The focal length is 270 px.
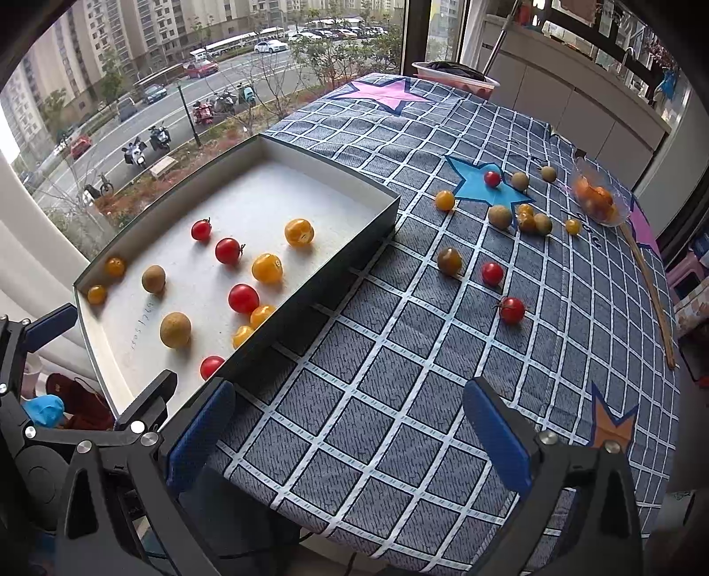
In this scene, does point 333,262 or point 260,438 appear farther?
point 333,262

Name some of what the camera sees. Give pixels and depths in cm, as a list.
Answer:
- checked tablecloth (399, 355): 18.8 cm

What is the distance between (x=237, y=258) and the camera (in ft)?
0.70

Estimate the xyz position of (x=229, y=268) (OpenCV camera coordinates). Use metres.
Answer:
(-0.101, -0.028, 0.218)

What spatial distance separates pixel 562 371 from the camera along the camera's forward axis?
0.17 m

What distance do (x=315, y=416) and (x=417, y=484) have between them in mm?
84

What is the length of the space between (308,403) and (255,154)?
28.7 cm

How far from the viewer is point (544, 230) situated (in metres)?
0.23

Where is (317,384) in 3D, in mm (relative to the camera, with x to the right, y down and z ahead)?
(-20, 57, 178)

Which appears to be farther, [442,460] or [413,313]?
[413,313]

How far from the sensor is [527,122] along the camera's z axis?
0.38m

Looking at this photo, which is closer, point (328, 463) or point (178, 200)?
point (328, 463)

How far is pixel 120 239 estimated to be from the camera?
205 mm

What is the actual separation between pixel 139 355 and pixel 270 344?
0.406 feet

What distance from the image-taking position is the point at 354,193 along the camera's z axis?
0.25 m

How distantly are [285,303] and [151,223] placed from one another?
19.9 cm

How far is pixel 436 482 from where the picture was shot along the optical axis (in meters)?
0.14

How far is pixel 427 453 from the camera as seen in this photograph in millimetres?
155
